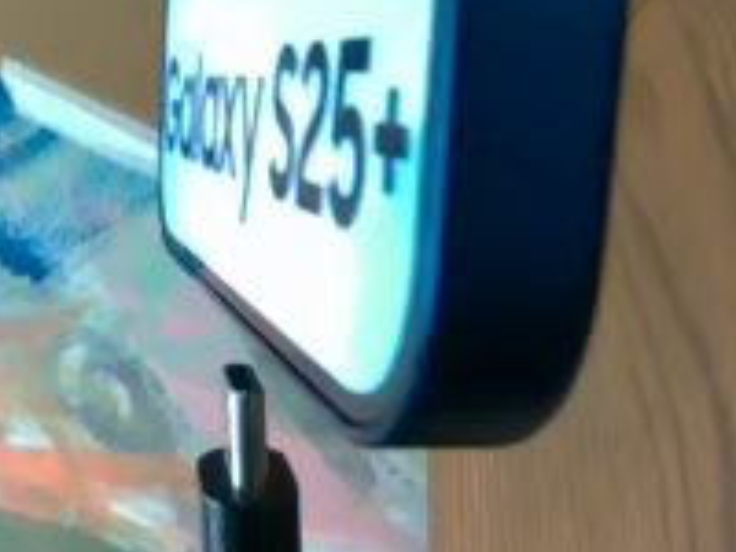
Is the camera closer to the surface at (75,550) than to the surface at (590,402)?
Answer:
No.
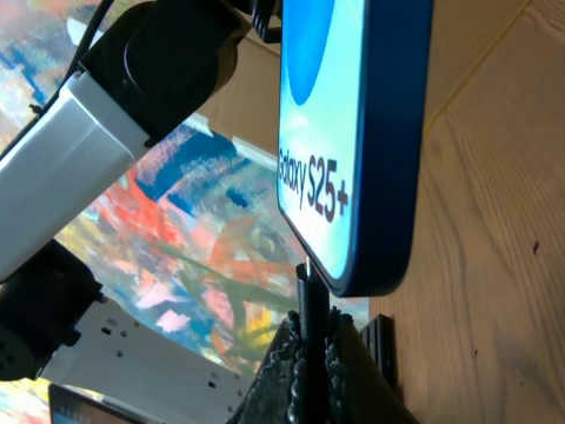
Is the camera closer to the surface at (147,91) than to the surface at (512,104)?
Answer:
Yes.
